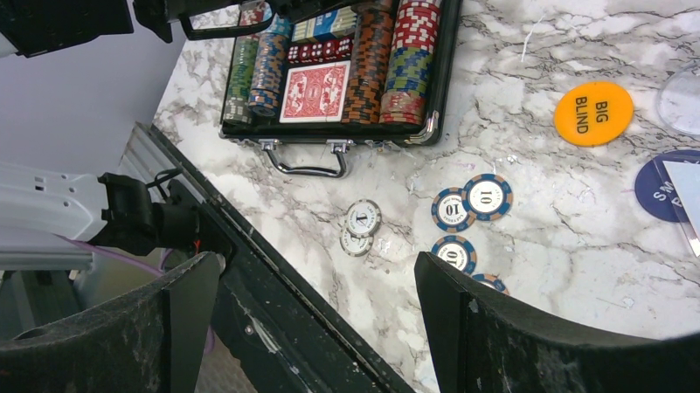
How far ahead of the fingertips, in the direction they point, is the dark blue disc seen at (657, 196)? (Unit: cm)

8.7 centimetres

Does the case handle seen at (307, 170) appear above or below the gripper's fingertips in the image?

above

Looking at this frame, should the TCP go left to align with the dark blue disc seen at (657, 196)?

no

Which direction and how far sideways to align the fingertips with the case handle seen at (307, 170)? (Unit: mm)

22 millimetres left

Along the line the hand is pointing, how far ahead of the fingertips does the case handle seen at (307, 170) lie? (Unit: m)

0.233 metres

